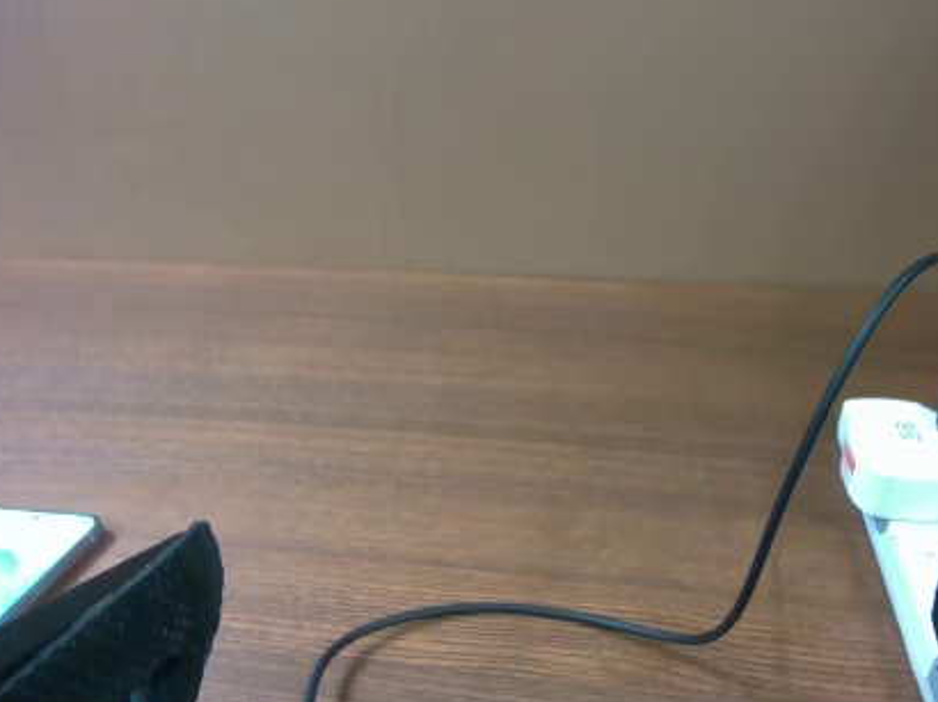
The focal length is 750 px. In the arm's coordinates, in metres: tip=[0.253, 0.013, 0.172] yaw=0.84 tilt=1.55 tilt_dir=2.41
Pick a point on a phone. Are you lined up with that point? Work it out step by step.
Phone: pixel (5, 554)
Spot straight below the gripper: below the picture
Gap right in the picture ≈ -0.263 m
Gap up in the picture ≈ 0.183 m
Picture right, in the arm's axes = (cos(yaw), sin(yaw)) = (cos(0.84), sin(0.84)) = (0.667, 0.745)
Picture up, in the arm's axes = (-sin(yaw), cos(yaw)) = (-0.745, 0.667)
Move = gap right · picture right + gap up · picture up = -0.263 · (0.667, 0.745) + 0.183 · (-0.745, 0.667) = (-0.312, -0.074) m
New position = tip + move = (0.253, 0.013) + (-0.312, -0.074) = (-0.059, -0.061) m
Length of the move = √((-0.312)² + (-0.074)²) = 0.321 m
Lined up (within 0.02 m)? 0.321 ≥ 0.02, so no
